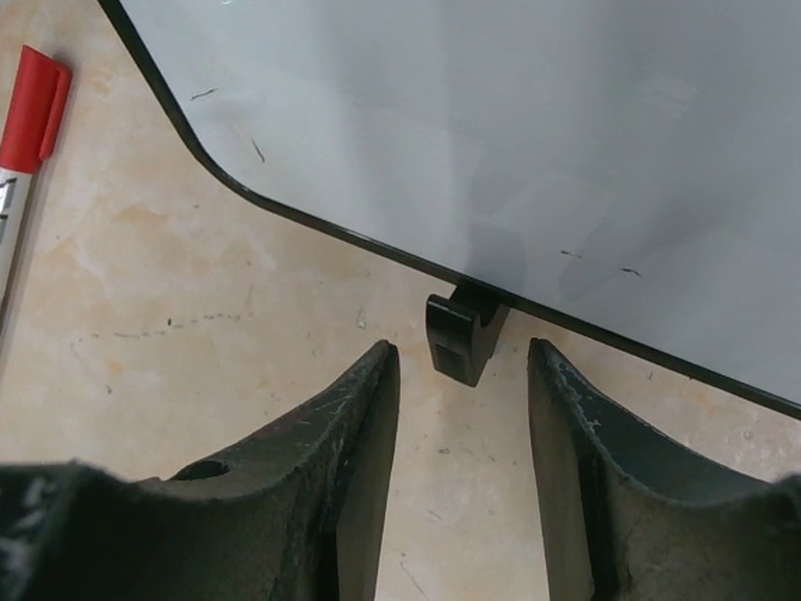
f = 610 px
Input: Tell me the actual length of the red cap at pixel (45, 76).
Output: Estimated 3.9 cm.
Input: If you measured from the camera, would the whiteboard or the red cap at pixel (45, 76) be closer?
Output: The whiteboard is in front.
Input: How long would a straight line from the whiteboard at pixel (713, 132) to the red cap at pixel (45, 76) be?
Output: Best guess: 21.9 cm.
